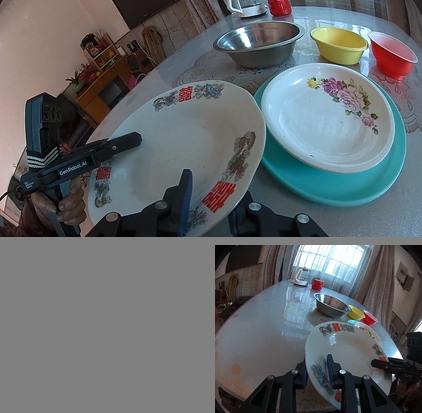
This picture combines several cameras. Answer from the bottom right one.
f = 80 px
Query: Camera-to-point at <311, 346> range (cm)?
Result: 11.5
Query: Compute the depth of the point at <268, 355> in camera coordinates. Give it in cm.
Result: 12.8
Query: i need the depth for the point at <300, 376>
Give it in cm.
Result: 7.1
Query: which is nearer, the point at <359, 382> or the point at <294, 274>
Result: point at <359, 382>
